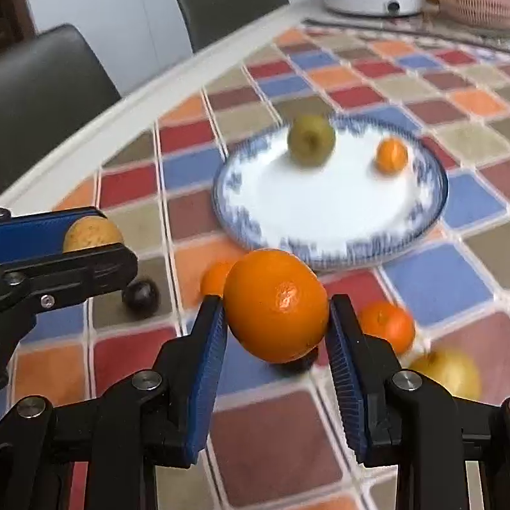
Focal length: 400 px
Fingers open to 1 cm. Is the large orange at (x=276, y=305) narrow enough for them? no
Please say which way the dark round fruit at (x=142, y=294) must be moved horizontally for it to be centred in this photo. right
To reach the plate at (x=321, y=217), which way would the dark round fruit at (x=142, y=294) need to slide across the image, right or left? right
